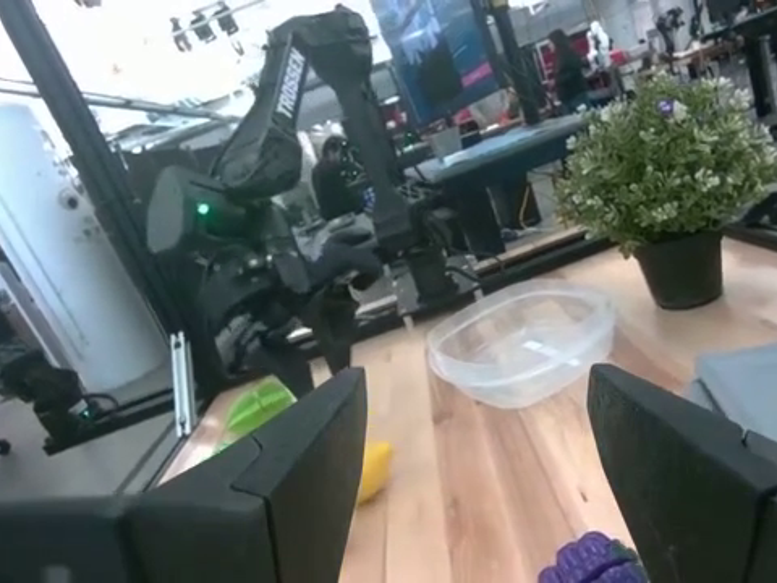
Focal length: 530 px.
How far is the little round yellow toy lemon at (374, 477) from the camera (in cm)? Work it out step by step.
Real size ≈ 4.3 cm
Edge pixels: (371, 498), (380, 442)
Apparent size = sqrt((380 - 371)^2 + (498 - 442)^2) = 57 px
Depth = focal length * real size / apparent size = 530 * 4.3 / 57 = 40.0 cm
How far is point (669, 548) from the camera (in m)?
0.08
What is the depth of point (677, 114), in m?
0.43
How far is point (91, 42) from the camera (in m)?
3.84
